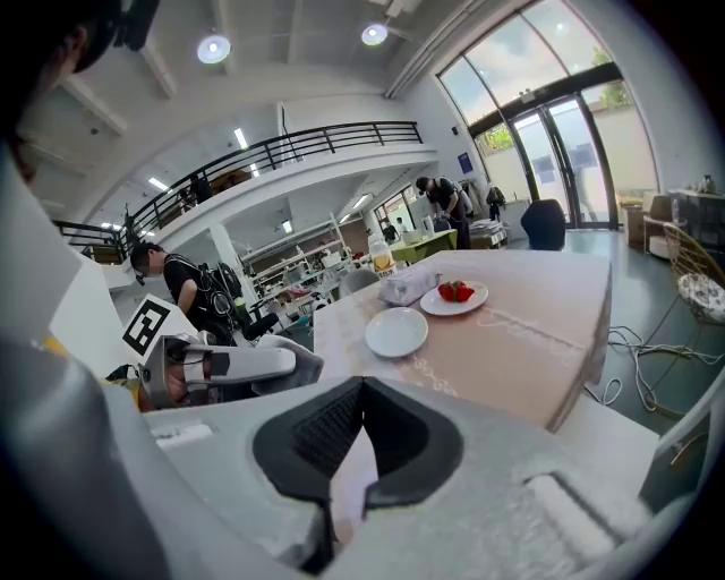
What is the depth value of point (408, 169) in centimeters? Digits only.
428
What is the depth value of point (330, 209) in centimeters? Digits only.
463
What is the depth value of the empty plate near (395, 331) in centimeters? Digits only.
33
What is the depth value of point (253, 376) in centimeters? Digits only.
12
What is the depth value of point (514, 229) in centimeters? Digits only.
275
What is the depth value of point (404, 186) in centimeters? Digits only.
474
